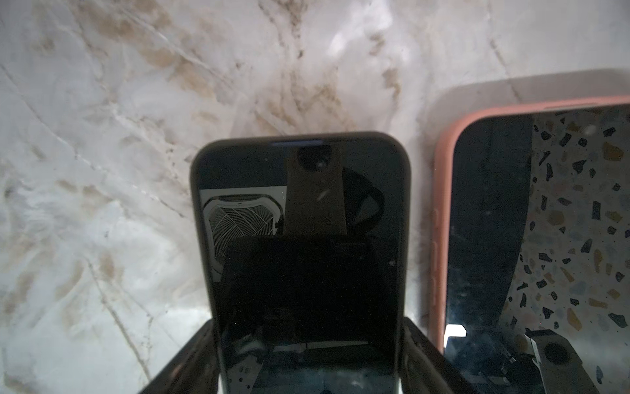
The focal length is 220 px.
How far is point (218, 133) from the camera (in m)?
0.10
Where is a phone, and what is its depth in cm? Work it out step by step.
Pixel: (300, 204)
Endpoints: (203, 265), (405, 262)
Size in the image = sqrt((405 - 203)**2 + (265 - 262)**2) = 202 px
Actual size ~ 7.8 cm
Distance from the camera = focal length * actual size / size in the image = 220 * 7.8 / 202 = 8.5 cm
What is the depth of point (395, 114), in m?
0.09
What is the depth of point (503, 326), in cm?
8.5
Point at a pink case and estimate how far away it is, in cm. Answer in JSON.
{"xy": [445, 149], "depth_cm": 7.6}
